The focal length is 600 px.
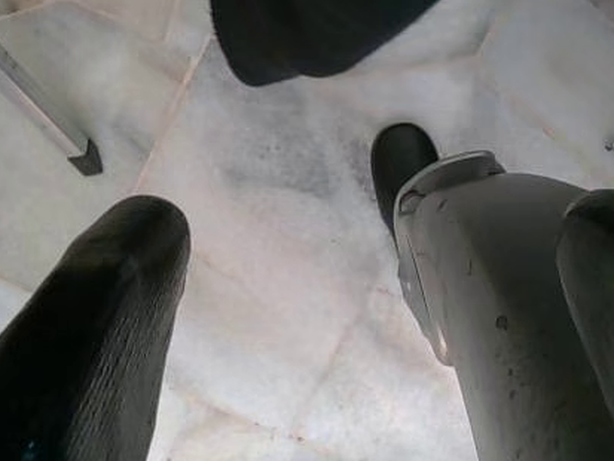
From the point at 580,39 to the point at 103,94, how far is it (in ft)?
1.54

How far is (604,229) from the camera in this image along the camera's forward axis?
0.291ft

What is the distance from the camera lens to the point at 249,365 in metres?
0.65

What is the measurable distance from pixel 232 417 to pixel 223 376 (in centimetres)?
4.7

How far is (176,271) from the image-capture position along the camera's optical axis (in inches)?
3.75

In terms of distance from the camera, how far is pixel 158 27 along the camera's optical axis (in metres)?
0.58

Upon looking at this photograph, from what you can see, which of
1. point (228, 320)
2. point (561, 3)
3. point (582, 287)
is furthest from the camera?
point (228, 320)

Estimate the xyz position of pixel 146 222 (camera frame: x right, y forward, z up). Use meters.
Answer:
(-0.023, 0.089, 0.001)

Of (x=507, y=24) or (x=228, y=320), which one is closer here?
(x=507, y=24)

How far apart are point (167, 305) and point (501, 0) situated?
21.98 inches

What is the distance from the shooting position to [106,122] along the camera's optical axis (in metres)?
0.60

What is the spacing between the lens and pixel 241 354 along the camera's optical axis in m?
0.64

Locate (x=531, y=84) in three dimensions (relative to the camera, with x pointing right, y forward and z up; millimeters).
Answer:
(220, 571, 143)

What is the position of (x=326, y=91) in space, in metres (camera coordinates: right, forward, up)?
(0.020, 0.582, 0.136)

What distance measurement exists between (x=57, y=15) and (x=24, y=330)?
59.8 cm

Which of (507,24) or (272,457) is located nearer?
(507,24)

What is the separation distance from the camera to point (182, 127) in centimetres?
59.8

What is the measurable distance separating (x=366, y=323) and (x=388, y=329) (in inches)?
0.95

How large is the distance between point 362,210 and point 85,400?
552mm

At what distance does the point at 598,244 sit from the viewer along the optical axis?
89mm

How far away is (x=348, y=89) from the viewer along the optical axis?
22.88 inches

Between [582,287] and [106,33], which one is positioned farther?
[106,33]

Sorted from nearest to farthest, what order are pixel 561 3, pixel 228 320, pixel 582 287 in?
pixel 582 287 → pixel 561 3 → pixel 228 320
